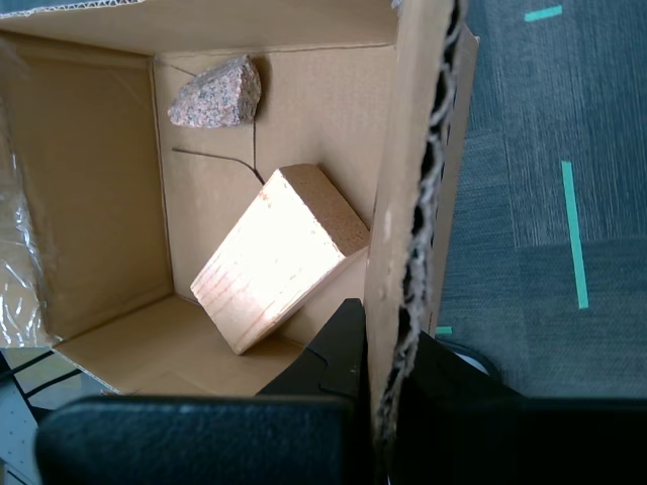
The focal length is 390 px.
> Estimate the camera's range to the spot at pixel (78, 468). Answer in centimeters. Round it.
4 centimeters
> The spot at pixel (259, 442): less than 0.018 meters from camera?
No
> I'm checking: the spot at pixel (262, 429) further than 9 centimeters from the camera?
No
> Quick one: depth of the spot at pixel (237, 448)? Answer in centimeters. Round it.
3 centimeters
